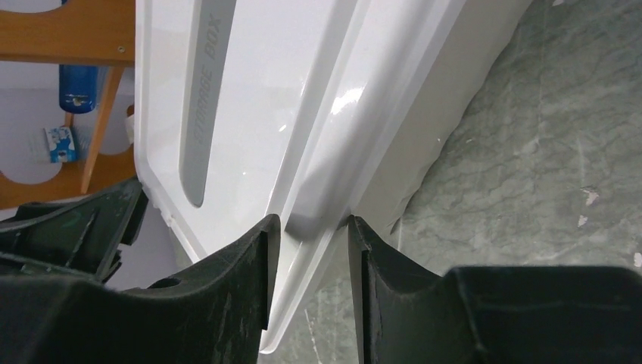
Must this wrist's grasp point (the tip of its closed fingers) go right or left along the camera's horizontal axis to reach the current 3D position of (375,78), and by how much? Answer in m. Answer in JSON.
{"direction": "right", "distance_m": 0.022}

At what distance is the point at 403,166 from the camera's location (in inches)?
8.10

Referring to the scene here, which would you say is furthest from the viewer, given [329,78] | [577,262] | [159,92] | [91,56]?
[91,56]

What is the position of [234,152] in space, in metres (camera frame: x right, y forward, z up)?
(-0.051, 0.181, 0.015)

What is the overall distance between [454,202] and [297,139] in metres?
0.163

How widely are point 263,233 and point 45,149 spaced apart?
67.4 cm

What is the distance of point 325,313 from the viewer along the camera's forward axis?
1.319ft

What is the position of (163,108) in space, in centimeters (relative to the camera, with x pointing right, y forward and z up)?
(-11.7, 23.4, 5.1)

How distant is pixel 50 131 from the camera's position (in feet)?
1.947

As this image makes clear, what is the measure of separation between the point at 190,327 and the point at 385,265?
4.9 cm

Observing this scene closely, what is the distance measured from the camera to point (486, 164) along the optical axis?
23.4 cm

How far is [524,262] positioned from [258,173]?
0.192 m

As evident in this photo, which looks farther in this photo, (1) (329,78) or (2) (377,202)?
(2) (377,202)

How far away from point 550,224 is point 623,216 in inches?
1.43

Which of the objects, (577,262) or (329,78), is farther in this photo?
(577,262)

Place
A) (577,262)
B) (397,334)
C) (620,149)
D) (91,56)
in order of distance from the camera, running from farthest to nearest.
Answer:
1. (91,56)
2. (577,262)
3. (620,149)
4. (397,334)

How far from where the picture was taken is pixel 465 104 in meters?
0.226

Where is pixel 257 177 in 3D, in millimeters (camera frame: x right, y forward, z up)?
(-36, 170, 2)

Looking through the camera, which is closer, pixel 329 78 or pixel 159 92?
pixel 329 78

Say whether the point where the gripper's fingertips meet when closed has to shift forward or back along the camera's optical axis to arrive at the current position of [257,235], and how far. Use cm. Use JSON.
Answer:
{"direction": "back", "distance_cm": 3.6}

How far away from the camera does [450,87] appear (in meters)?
0.185

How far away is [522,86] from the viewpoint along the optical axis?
0.209 meters

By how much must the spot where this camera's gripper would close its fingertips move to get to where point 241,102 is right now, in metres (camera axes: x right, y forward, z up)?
(-0.038, 0.019, 0.059)

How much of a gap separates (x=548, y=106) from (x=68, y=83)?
1.636ft

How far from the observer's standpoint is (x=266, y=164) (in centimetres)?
16.2

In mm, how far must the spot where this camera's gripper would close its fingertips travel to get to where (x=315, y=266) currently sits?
24

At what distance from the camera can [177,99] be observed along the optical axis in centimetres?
21.5
